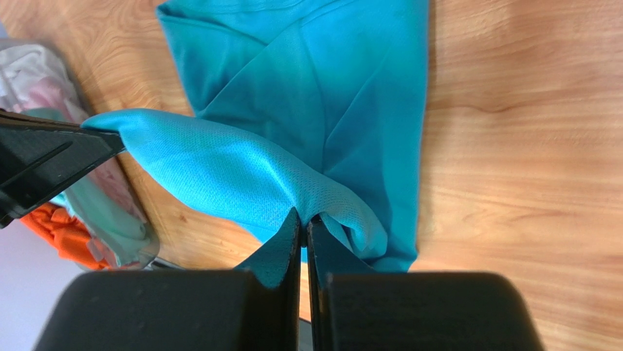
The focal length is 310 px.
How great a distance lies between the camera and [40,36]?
47.9 cm

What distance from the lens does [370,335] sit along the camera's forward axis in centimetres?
2.9

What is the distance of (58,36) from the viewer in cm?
44.3

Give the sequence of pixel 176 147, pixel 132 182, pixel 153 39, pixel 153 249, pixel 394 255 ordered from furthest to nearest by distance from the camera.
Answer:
pixel 153 249 > pixel 132 182 > pixel 153 39 > pixel 394 255 > pixel 176 147

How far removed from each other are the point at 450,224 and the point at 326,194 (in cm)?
11.9

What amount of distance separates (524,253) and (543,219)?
0.027m

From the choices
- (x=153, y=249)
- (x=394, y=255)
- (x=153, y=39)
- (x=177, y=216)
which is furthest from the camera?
(x=153, y=249)

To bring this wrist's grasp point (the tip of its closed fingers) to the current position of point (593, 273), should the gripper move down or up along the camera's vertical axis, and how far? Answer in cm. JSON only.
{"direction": "down", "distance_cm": 3.9}

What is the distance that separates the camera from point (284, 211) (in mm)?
149

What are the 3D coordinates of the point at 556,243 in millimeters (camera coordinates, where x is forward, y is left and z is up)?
(180, -144, -40)

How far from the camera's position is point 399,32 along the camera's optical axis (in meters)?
0.174

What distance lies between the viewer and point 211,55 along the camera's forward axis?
26.4 cm

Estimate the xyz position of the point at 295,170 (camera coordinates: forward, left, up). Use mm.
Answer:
(150, 6, 2)

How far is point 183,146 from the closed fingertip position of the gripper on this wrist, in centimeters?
9.2

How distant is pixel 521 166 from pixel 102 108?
52.3 centimetres

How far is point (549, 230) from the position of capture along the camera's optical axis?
0.179m

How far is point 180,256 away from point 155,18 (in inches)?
15.19

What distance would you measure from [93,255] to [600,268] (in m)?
0.590

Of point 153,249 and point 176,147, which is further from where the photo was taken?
point 153,249

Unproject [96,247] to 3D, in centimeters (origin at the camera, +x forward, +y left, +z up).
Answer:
(47.7, 32.5, -11.2)

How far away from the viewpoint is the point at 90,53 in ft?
1.342

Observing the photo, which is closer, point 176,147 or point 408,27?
point 408,27

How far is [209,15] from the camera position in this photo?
0.811 feet

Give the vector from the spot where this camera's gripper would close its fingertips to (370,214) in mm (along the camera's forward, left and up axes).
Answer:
(42, -39, -7)

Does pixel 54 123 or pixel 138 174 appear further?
pixel 138 174

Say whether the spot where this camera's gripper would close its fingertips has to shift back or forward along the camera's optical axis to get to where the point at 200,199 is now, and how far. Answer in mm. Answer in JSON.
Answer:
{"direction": "forward", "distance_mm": 32}

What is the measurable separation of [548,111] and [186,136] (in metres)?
0.198
